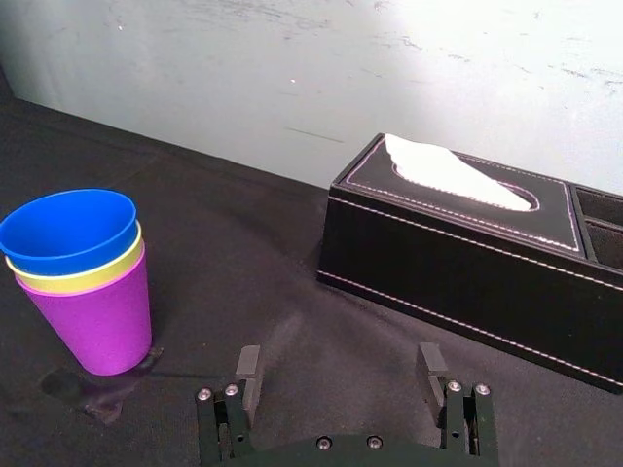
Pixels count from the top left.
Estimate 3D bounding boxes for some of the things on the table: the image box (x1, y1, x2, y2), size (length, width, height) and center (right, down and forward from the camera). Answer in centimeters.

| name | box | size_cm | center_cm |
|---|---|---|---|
| purple cup | [17, 248, 152, 376] | [5.6, 1.7, 7.8] | [-11.8, 5.9, 22.2] |

